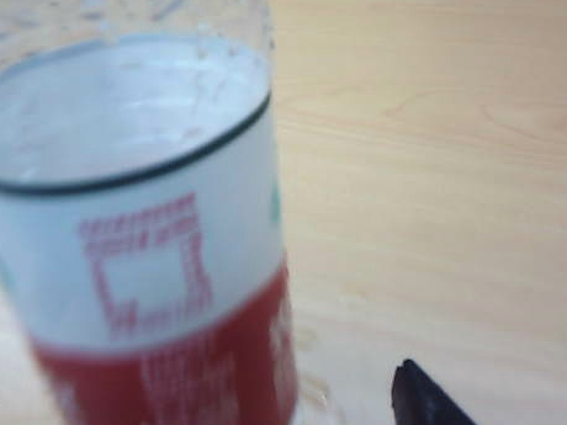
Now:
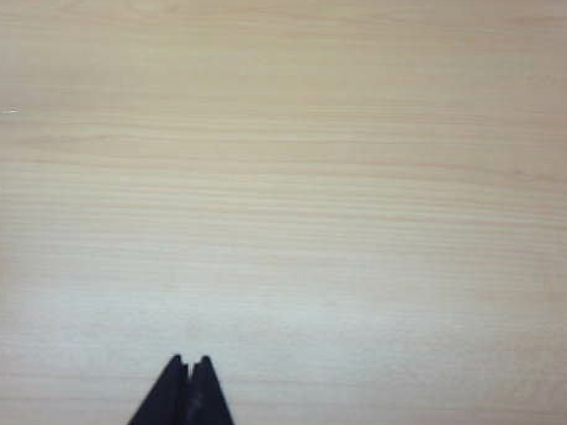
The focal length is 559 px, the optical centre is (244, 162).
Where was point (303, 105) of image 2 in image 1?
out of view
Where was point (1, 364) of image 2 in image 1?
out of view
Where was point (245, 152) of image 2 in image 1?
out of view
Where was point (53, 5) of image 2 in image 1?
[364, 110]
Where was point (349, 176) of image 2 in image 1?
out of view
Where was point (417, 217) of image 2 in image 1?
out of view
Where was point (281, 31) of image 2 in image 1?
out of view
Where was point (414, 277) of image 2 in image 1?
out of view
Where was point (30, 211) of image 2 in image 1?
out of view
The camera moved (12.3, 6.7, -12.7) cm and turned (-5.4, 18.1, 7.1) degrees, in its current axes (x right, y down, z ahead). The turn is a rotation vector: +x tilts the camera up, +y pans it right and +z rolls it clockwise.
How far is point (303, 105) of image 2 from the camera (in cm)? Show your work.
In image 1: out of view, so can't triangulate
Depth ~ 36.7 cm
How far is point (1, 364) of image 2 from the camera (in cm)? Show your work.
In image 1: out of view, so can't triangulate
Depth ~ 22.3 cm
